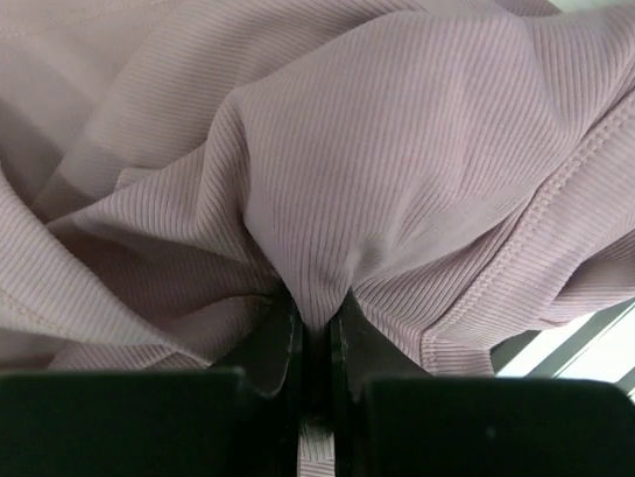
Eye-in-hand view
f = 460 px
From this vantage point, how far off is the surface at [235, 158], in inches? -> 4.7
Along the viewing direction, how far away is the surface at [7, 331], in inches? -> 5.6
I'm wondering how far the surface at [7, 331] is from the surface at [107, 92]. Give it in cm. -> 8.1
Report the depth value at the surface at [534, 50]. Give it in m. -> 0.116
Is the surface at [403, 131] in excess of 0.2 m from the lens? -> nope
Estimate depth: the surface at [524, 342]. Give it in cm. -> 16.9
